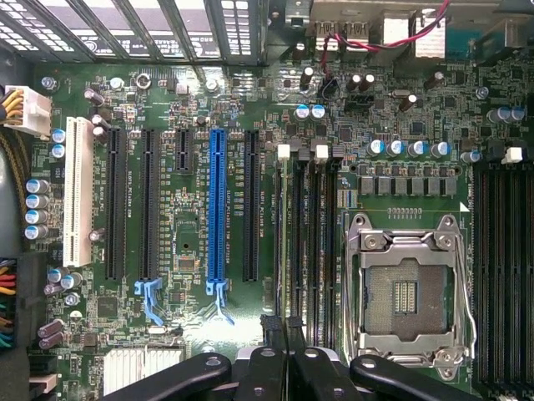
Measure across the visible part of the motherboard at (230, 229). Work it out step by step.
Physical size ~ 30.4 cm
Edges: (27, 233), (522, 224)
Size in pixels = sqrt((522 - 27)**2 + (233 - 224)**2) = 495 px
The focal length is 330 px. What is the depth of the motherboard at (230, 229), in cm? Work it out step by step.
Depth = focal length * physical size / size in pixels = 330 * 30.4 / 495 = 20.3 cm
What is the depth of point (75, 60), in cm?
20.1
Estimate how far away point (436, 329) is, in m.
0.203
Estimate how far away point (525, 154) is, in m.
0.193
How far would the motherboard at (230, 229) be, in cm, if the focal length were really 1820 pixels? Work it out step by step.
Depth = focal length * physical size / size in pixels = 1820 * 30.4 / 495 = 111.8 cm
